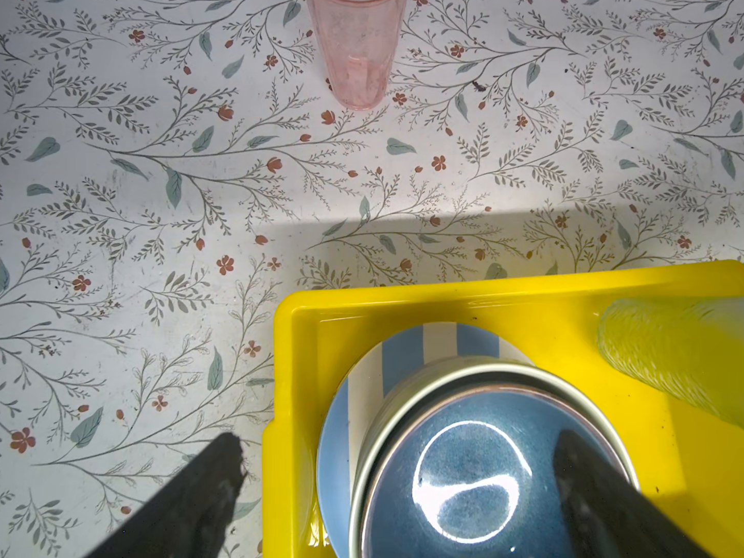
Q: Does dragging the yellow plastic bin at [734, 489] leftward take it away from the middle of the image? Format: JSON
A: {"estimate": "no"}
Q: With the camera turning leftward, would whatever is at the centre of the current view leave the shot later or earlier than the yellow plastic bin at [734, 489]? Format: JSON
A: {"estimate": "later"}
